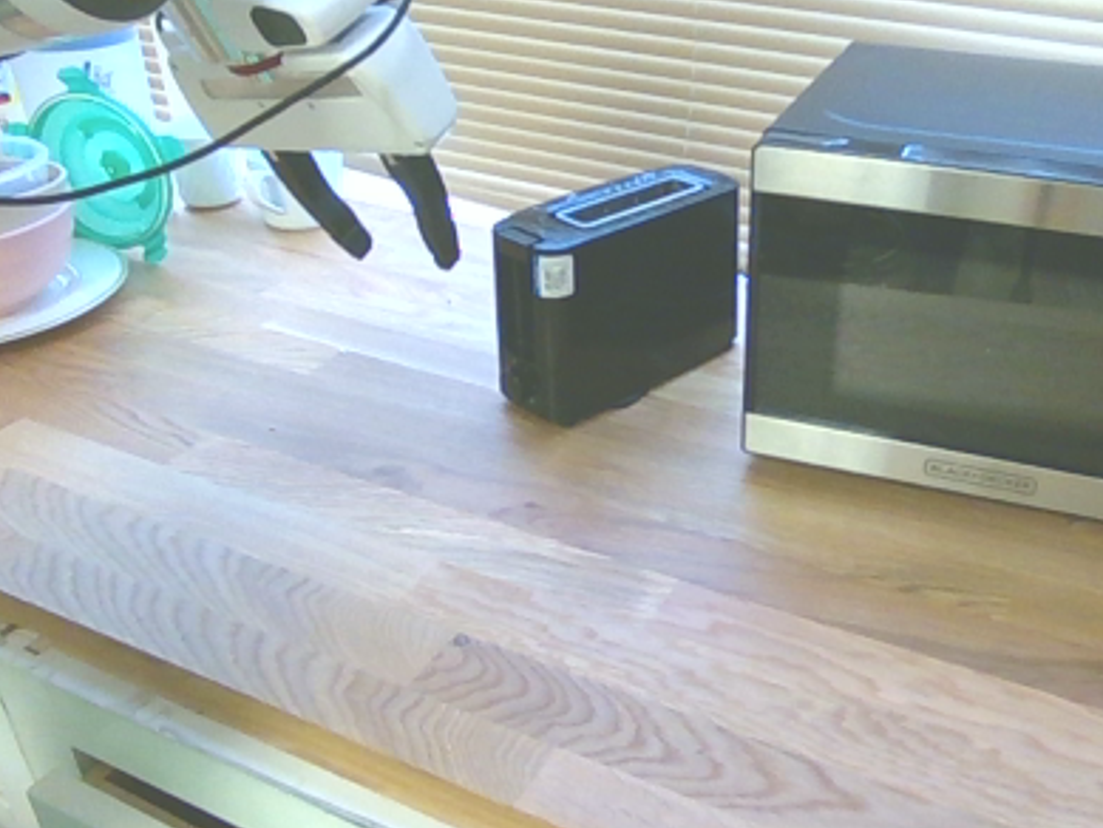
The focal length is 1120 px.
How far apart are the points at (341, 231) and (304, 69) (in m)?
0.145
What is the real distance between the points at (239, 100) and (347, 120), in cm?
8.8
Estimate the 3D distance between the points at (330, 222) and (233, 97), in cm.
10.2
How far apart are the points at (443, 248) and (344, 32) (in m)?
0.159
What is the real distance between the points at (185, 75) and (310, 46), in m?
0.141
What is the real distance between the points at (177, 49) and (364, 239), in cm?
16.5
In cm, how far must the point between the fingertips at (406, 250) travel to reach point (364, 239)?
4.0
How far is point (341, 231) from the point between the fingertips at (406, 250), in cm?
4.7
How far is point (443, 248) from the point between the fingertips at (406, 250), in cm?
5.2
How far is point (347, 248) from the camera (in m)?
0.765
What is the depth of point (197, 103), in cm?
70.5
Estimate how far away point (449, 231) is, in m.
0.716
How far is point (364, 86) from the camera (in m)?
0.615
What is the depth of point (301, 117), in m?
0.664
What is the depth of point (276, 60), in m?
0.627
